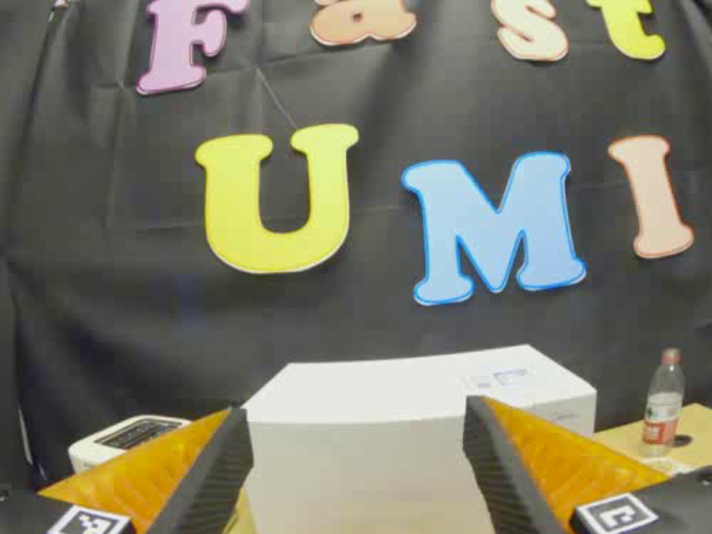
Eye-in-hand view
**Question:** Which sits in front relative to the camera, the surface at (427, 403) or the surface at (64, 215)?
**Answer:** the surface at (427, 403)

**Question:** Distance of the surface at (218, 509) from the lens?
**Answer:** 106 mm

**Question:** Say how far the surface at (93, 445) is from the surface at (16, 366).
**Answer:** 510 mm

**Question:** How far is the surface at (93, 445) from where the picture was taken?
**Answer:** 562 mm

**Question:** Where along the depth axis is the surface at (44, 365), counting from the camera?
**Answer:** 871 mm

